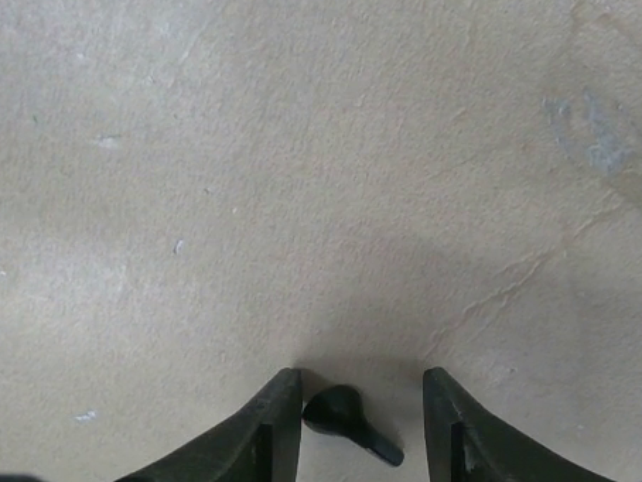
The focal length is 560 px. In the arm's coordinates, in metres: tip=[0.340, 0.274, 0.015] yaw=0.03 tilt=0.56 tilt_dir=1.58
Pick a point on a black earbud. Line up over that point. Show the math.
Black earbud: at (347, 419)
Spot straight below the gripper: (362, 373)
Error right in the picture ≈ -0.004 m
Error up in the picture ≈ -0.012 m
Picture right, in the arm's axes = (cos(yaw), sin(yaw)) = (cos(0.03), sin(0.03)) = (1.000, 0.030)
Picture up, in the arm's axes = (-sin(yaw), cos(yaw)) = (-0.030, 1.000)
Move = error right · picture right + error up · picture up = -0.004 · (1.000, 0.030) + (-0.012) · (-0.030, 1.000) = (-0.004, -0.012) m
New position = tip + move = (0.340, 0.274) + (-0.004, -0.012) = (0.336, 0.262) m
Length of the move = √((-0.004)² + (-0.012)²) = 0.013 m
Lined up before moving (within 0.02 m)? 0.013 < 0.02, so yes
